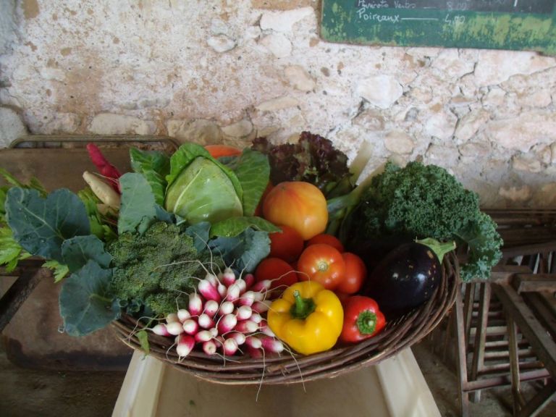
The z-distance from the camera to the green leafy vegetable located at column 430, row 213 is 74.6 centimeters.
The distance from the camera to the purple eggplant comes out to 66.3 centimeters.
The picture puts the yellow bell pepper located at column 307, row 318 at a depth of 62.2 centimeters.
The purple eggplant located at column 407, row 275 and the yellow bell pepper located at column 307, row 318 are 13.8 centimeters apart.
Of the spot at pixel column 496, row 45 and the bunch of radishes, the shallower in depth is the bunch of radishes.
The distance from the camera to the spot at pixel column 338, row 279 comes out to 69.5 centimeters.
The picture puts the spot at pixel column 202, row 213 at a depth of 69.7 centimeters.
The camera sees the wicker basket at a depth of 62.4 centimeters.
